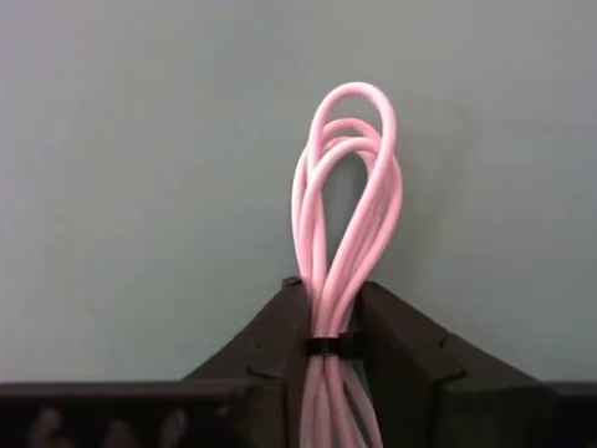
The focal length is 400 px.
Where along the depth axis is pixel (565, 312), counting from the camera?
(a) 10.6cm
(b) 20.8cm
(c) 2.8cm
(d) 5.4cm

(a) 10.6cm

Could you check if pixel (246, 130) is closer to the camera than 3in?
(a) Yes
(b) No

(b) No

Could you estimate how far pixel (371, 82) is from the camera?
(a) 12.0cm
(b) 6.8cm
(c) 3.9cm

(a) 12.0cm

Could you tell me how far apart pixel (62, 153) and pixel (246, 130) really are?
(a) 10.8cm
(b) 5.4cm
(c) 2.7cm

(b) 5.4cm

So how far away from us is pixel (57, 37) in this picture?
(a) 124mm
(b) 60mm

(a) 124mm

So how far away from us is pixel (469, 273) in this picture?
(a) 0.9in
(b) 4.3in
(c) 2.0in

(b) 4.3in

